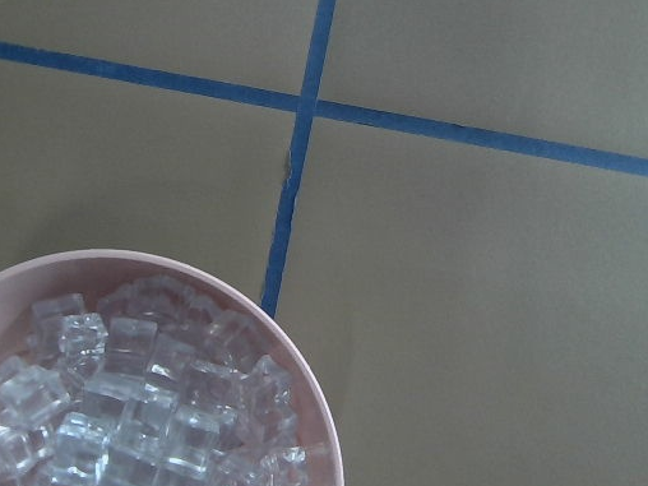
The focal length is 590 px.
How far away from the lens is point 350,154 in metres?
0.347

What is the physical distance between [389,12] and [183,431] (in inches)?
10.22

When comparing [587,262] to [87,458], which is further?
[587,262]

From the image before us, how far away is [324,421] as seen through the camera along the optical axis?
249 millimetres

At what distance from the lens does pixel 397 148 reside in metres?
0.348

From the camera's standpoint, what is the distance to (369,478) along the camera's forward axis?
0.348m

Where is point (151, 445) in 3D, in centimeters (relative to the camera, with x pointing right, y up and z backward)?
(-8.2, -9.7, -28.3)

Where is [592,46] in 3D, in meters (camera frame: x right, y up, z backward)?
(0.159, 0.117, -0.351)

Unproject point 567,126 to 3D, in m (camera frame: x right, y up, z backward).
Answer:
(0.143, 0.069, -0.350)

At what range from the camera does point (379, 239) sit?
34.8 cm

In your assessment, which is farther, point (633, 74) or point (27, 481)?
point (633, 74)

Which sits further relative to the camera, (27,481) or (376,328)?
(376,328)

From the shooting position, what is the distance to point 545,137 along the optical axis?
35.0 centimetres

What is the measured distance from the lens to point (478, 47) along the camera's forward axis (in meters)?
0.349

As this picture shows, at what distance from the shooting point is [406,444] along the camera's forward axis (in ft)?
1.143

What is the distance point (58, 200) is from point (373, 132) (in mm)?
191

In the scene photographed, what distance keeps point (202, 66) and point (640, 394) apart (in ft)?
1.053

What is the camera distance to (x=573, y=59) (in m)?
0.350

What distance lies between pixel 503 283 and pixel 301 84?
0.167m

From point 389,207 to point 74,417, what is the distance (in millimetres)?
201

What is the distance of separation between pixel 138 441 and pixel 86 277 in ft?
0.271
